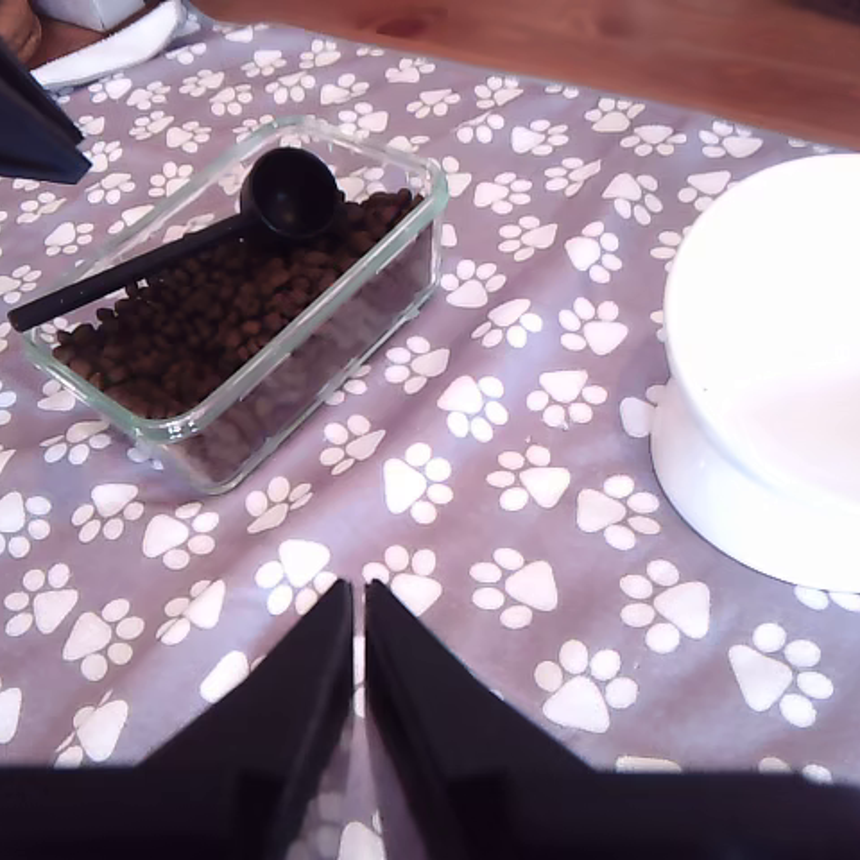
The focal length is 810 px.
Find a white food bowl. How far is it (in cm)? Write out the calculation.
Location: (782, 416)
Endpoints: (779, 167), (779, 577)
Span in pixels = 577 − 167 = 410 px
Physical span ≈ 14.3 cm
Distance = focal length × physical span ÷ span in pixels = 810 × 14.3 ÷ 410 = 28.3 cm
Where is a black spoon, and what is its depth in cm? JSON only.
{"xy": [291, 197], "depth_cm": 39.5}
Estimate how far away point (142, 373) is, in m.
0.35
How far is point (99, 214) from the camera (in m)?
0.51
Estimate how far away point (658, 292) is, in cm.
38.2
